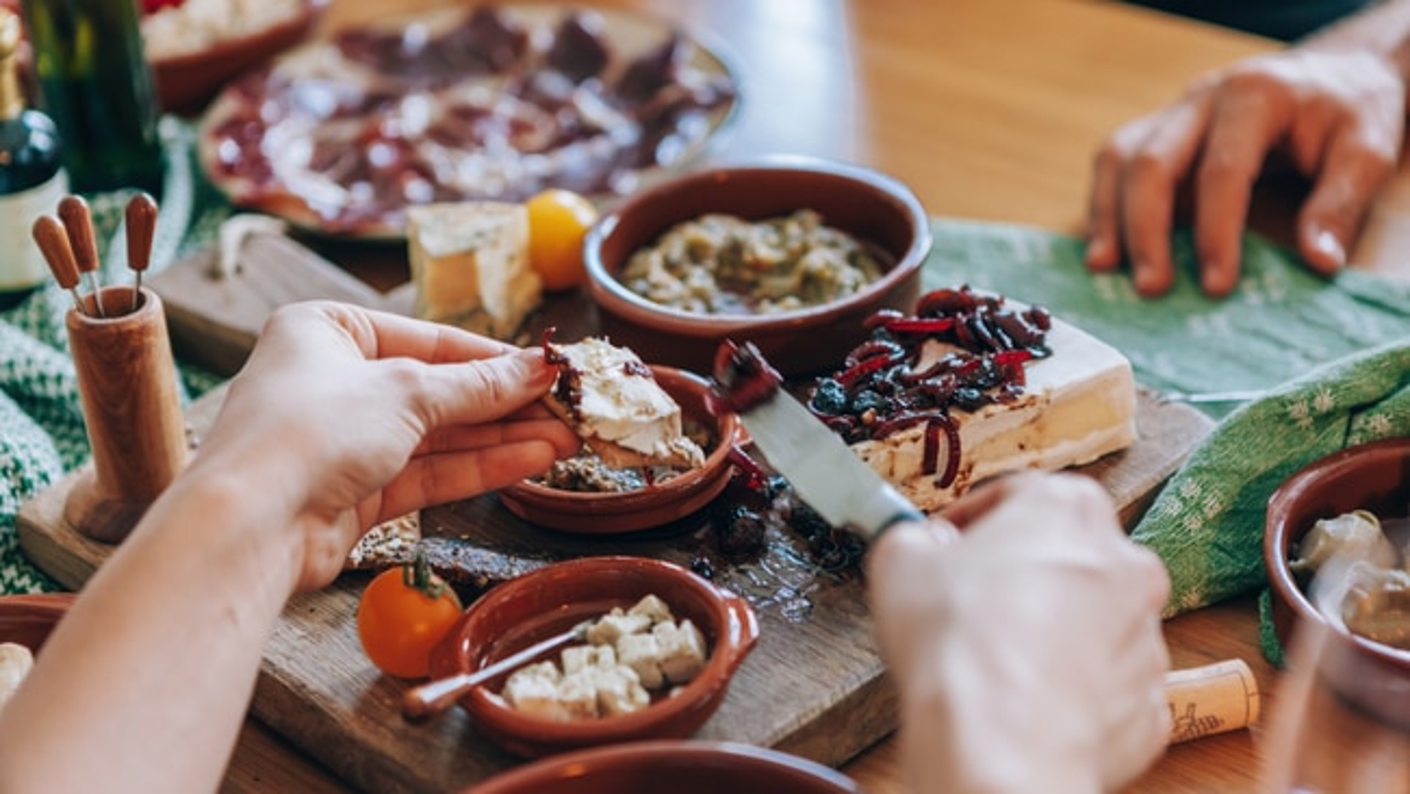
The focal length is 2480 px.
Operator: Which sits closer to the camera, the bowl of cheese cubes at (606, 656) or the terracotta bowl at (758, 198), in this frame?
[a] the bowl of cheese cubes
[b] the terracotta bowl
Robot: [a]
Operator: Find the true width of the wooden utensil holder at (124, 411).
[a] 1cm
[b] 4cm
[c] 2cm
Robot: [b]
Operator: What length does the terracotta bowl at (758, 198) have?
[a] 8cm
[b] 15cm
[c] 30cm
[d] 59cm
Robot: [b]
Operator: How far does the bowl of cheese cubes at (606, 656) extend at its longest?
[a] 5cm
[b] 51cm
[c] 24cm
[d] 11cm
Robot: [d]
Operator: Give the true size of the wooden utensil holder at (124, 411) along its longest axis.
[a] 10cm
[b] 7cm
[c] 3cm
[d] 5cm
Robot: [a]
